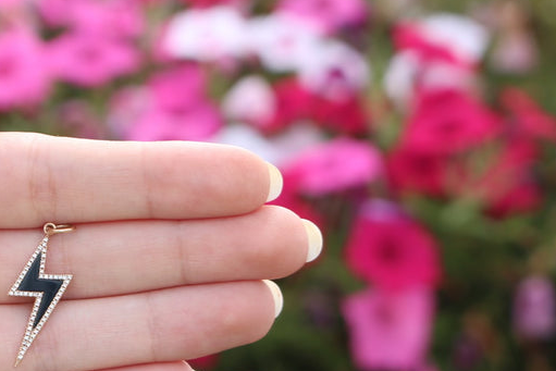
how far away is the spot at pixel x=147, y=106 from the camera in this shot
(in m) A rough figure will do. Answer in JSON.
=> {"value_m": 0.43}
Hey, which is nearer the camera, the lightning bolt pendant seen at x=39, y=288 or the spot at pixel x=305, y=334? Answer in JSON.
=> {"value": "lightning bolt pendant seen at x=39, y=288"}
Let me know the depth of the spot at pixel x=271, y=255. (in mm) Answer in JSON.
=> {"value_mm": 329}
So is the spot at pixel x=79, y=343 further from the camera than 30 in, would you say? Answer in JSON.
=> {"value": false}
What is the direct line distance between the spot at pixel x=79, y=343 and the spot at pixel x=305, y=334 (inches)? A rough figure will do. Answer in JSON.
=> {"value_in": 3}
